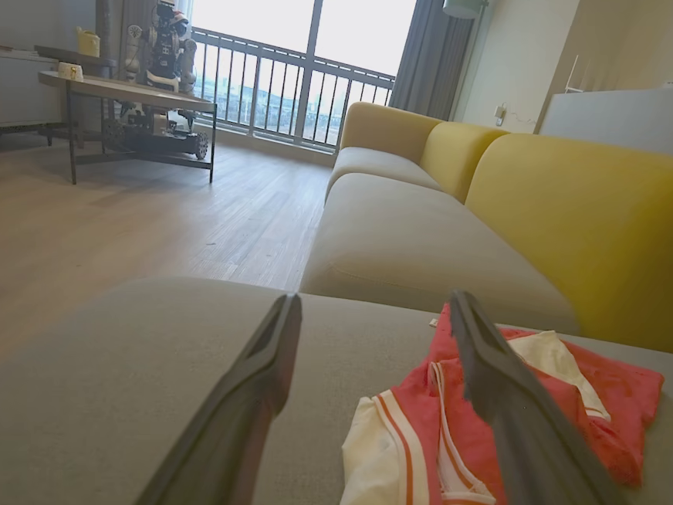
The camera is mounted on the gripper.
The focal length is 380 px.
From where this photo was taken, how far away is the garment near (612, 394)? No need to be exact. Use a full sentence.
=> The camera is separated from the garment near (612, 394) by 373 millimetres.
What depth would a depth sensor at the camera report for the spot at (223, 130)? No need to be exact. Use a full sentence.
=> The estimated depth of the spot at (223, 130) from the camera is 3975 millimetres.
How far is the yellow backrest near (620, 232) from where the picture was taken? No need to be exact. Use a full sentence.
=> The range from the camera to the yellow backrest near (620, 232) is 721 millimetres.
Which one is less deep in the scene, the spot at (463, 160) or the spot at (392, 197)? Use a full sentence.
=> The spot at (463, 160) and the spot at (392, 197) differ in depth, and the closer of them is the spot at (392, 197).
